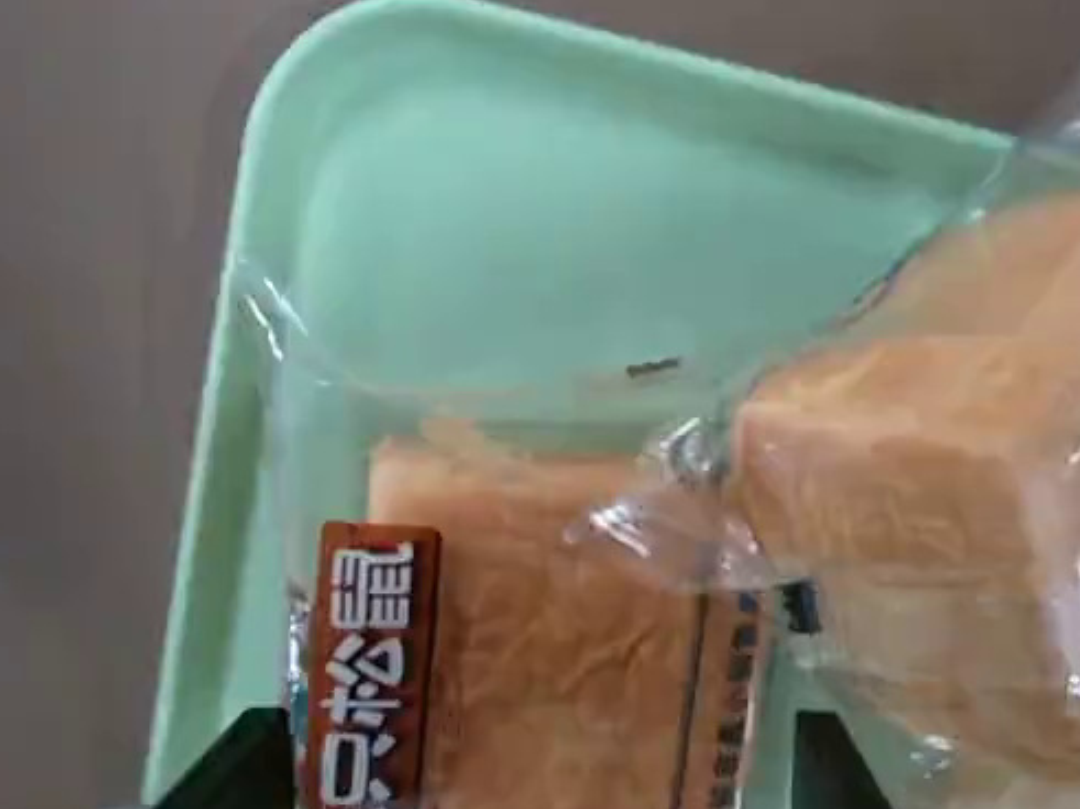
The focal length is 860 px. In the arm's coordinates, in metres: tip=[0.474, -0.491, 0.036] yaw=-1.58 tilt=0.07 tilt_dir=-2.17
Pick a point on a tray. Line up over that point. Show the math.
Tray: at (572, 198)
Spot straight below the gripper: (547, 724)
Gap right in the image ≈ 0.006 m
Gap up in the image ≈ 0.097 m
Image right, in the arm's axes = (cos(yaw), sin(yaw)) = (cos(-1.58), sin(-1.58)) = (-0.009, -1.000)
Image up, in the arm's axes = (-sin(yaw), cos(yaw)) = (1.000, -0.009)
Move = gap right · image right + gap up · image up = 0.006 · (-0.009, -1.000) + 0.097 · (1.000, -0.009) = (0.097, -0.007) m
Goal = tip + move = (0.474, -0.491) + (0.097, -0.007) = (0.571, -0.498) m
Distance to move = √(0.097² + (-0.007)²) = 0.097 m
Lined up before moving (within 0.02 m)? 0.097 ≥ 0.02, so no
